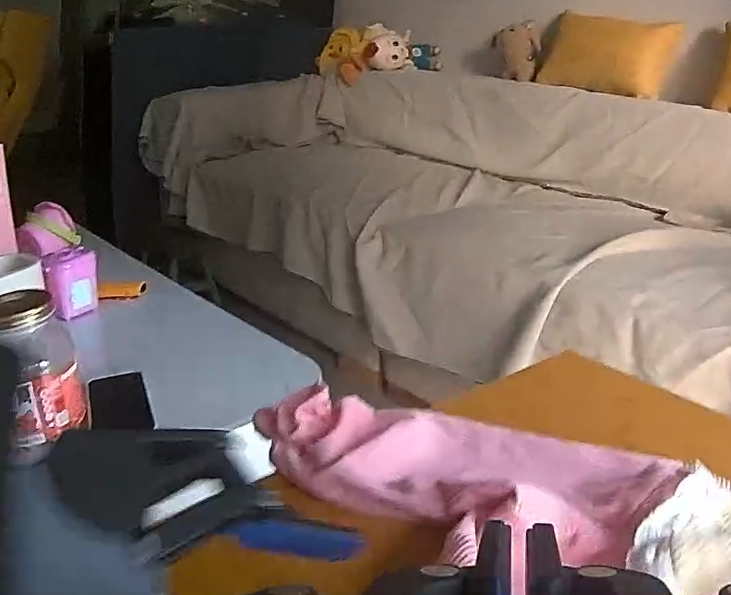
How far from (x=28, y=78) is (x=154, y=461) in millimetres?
2264

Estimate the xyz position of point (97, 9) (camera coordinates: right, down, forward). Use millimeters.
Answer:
(-1163, -1195, 2524)

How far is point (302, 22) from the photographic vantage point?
2.742 metres

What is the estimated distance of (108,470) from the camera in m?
0.224

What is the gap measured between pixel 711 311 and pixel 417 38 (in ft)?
5.958

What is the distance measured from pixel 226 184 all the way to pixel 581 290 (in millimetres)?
1258

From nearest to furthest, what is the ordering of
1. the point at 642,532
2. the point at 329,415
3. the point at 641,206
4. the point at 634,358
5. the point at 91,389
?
the point at 642,532 < the point at 329,415 < the point at 91,389 < the point at 634,358 < the point at 641,206

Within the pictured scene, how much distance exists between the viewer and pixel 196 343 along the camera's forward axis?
0.928m

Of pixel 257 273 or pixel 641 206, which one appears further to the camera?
pixel 257 273

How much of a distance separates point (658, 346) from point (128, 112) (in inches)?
81.21

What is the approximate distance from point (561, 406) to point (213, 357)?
0.512 meters

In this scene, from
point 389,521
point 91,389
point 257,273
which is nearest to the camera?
point 389,521

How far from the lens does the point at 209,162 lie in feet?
7.139

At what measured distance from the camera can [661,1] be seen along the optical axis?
66.60 inches

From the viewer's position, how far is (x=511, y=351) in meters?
1.172

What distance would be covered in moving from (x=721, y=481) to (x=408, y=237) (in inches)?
42.92

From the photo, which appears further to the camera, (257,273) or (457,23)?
(457,23)

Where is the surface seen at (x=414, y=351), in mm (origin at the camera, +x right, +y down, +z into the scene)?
(99, 108, 1376)

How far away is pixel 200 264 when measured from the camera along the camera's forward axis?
7.120ft

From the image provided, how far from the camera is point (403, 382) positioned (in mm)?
1469

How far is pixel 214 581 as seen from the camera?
343 mm

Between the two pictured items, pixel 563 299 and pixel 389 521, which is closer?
pixel 389 521

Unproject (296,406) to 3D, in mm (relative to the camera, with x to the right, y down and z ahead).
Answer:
(-48, 73, 468)
